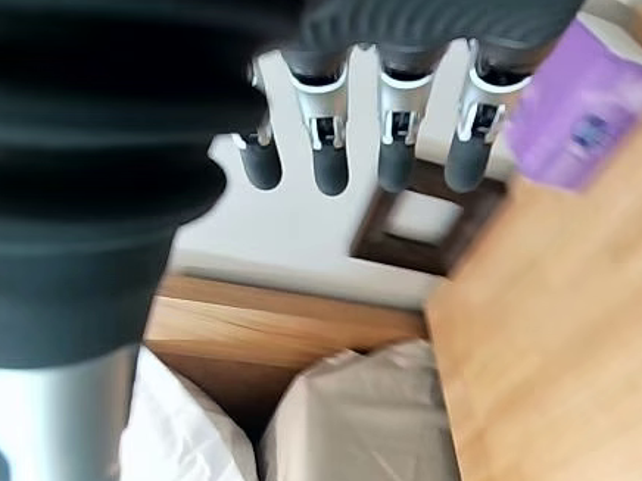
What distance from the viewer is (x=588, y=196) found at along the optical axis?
0.422 meters

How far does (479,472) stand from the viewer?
49.1 cm

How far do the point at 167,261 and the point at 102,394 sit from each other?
27 mm

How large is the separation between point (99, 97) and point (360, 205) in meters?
0.530

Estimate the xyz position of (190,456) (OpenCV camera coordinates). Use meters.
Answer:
(-0.180, 0.301, 0.630)

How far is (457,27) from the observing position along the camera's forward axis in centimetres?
8.3

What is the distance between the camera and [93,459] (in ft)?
0.279

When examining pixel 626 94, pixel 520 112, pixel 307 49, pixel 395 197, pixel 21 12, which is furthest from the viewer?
pixel 395 197

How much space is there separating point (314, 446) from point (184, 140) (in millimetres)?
592

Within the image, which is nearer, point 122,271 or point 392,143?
point 122,271

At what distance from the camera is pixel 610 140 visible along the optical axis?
399mm

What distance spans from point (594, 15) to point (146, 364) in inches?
26.55

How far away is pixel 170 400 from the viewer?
655 millimetres

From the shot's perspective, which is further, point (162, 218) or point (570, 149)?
point (570, 149)

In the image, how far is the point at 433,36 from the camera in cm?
8.5

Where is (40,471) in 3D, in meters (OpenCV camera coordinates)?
(-0.049, 0.040, 0.079)

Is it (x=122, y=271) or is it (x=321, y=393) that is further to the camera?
(x=321, y=393)

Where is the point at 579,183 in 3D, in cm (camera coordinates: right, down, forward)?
(23.3, -5.1, 42.0)

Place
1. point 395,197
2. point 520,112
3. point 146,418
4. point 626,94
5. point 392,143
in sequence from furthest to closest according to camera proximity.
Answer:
point 146,418 → point 395,197 → point 520,112 → point 626,94 → point 392,143

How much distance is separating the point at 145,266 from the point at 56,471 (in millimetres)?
45

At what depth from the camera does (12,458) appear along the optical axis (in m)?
0.076

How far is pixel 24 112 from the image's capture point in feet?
0.161

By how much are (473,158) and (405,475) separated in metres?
0.506
